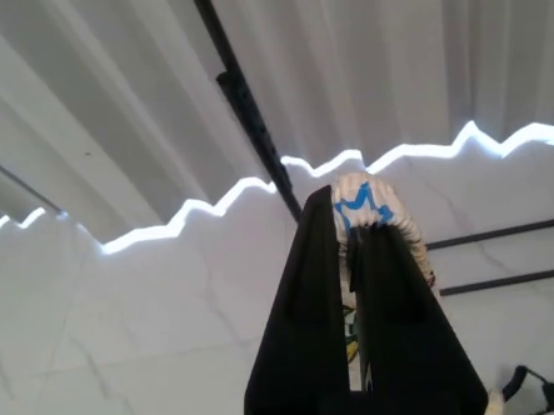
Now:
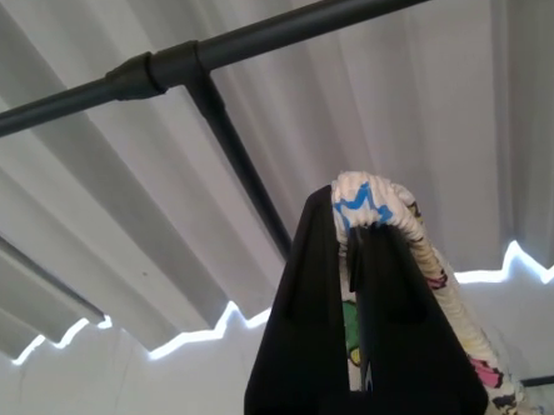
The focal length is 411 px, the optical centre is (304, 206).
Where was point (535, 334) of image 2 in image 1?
[483, 199]
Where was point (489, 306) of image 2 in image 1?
[441, 178]
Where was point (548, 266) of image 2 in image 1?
[500, 141]
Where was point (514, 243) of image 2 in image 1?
[470, 123]
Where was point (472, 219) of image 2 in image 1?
[426, 85]
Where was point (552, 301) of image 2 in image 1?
[501, 172]
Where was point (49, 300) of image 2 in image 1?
[5, 188]
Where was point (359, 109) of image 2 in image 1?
out of view
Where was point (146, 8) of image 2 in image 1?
out of view
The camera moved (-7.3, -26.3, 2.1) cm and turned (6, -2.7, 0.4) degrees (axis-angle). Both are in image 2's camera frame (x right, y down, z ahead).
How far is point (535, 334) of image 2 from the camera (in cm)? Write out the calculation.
Match in image 1: (483, 199)
Lens distortion: small
Corrected for the turn = (483, 199) rotated by (-6, 2.7, -0.4) degrees = (507, 241)
Shift in y = 241 - 334 = -93 px
Pixels from centre = 241 - 206 = 35 px
Depth = (focal length * move down - pixels from centre * move ahead) / shift = (411 * (-26.3) - 35 * 2.1) / (-93) = (-10809.3 - 73.5) / (-93) = -10882.8 / (-93) = 117.0 cm
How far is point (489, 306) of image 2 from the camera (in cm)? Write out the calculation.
Match in image 1: (441, 178)
Lens distortion: small
Corrected for the turn = (441, 178) rotated by (-6, 2.7, -0.4) degrees = (463, 220)
Shift in y = 220 - 306 = -86 px
Pixels from centre = 220 - 206 = 14 px
Depth = (focal length * move down - pixels from centre * move ahead) / shift = (411 * (-26.3) - 14 * 2.1) / (-86) = (-10809.3 - 29.4) / (-86) = -10838.7 / (-86) = 126.0 cm
